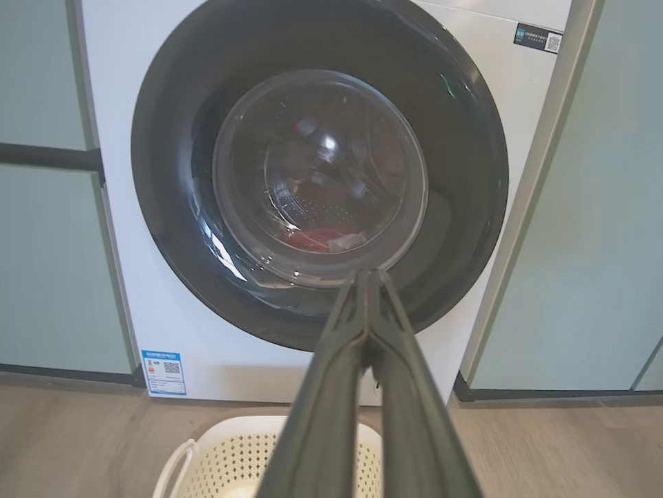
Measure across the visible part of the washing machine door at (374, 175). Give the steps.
Actual span: about 49.2 cm
Endpoints: (134, 175), (507, 175)
Apparent span = 507 - 134 = 373 px
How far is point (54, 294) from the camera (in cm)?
55.7
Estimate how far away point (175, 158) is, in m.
0.461
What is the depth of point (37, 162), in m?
0.462
